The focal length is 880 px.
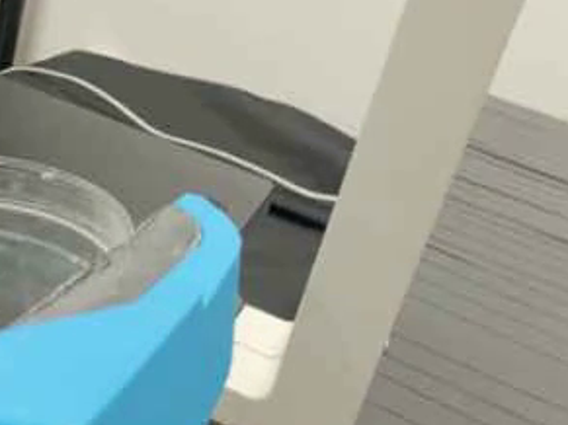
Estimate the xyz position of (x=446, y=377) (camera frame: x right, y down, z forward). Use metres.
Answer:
(0.052, 0.054, 0.305)

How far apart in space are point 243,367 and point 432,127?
0.084m

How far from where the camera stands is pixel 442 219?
16.69 inches

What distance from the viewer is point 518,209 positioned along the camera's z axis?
46.4 centimetres

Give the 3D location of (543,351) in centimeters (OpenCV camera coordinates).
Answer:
(9.2, 5.0, 34.0)

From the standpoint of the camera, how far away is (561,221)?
0.468 metres

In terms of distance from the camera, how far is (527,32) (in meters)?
0.807

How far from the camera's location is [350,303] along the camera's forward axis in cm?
21.1

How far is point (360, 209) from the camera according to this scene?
0.203 metres

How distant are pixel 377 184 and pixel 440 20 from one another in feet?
0.126

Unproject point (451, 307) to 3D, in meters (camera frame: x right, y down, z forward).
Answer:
(0.062, 0.035, 0.349)

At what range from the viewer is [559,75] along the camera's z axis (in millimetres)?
814

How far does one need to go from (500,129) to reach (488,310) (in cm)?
25.2

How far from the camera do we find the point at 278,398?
8.87 inches

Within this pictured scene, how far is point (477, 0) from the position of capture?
0.181m
